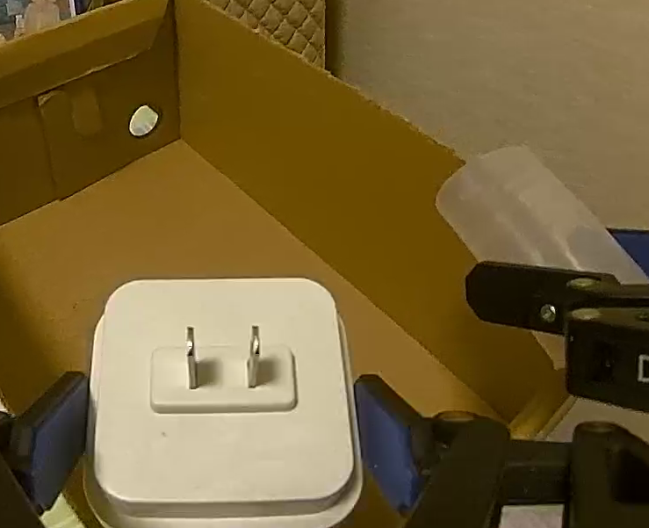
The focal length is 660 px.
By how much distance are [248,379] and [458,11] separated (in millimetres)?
782

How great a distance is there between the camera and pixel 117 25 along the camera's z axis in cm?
37.1

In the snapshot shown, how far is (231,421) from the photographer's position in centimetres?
12.8

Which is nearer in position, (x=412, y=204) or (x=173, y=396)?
(x=173, y=396)

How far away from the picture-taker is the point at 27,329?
1.153ft

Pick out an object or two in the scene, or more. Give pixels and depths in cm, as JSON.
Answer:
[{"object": "cardboard box", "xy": [207, 231], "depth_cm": 42.4}]

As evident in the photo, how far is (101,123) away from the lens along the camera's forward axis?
0.41 m

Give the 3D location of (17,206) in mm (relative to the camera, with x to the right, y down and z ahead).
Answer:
(-203, -37, 401)

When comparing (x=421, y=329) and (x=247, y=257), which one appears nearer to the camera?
(x=421, y=329)

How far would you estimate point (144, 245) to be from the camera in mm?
409

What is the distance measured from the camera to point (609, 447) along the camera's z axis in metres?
0.09

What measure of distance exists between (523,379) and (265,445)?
0.749 feet

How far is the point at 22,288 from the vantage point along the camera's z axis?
371 mm

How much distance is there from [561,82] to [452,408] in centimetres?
54.5

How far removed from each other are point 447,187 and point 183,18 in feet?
0.84

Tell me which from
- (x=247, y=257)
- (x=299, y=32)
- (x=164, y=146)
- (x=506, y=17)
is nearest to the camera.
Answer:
(x=247, y=257)

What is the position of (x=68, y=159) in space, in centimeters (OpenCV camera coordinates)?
(-16.9, -6.9, 40.8)

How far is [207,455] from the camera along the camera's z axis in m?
0.12
